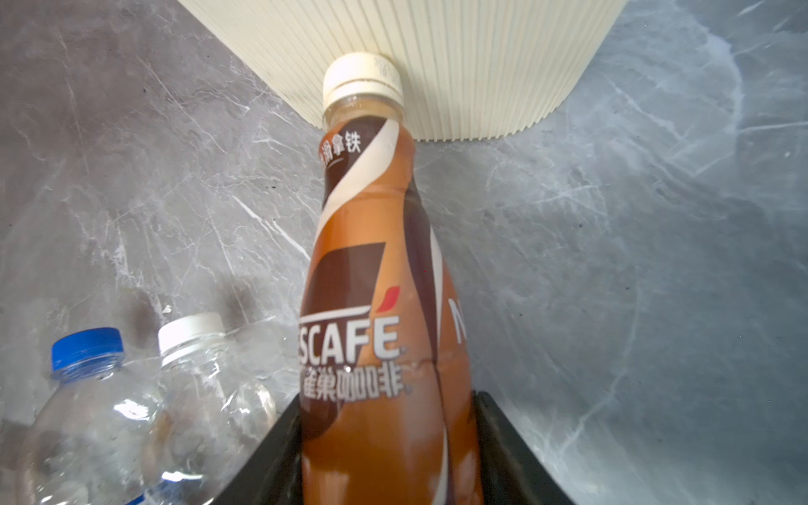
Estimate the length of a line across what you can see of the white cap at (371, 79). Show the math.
Real span ≈ 2.7 cm
Endpoints: (323, 82), (400, 78)
Span in the image = √((400 − 323)² + (82 − 78)²) = 77 px
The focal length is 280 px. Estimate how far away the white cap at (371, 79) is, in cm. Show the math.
Distance = focal length × real span ÷ span in the image = 280 × 2.7 ÷ 77 = 9.8 cm
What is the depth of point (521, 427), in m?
0.142
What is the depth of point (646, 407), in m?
0.131
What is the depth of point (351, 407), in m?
0.061
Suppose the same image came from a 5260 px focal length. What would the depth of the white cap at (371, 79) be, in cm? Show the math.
Distance = focal length × real span ÷ span in the image = 5260 × 2.7 ÷ 77 = 184.4 cm
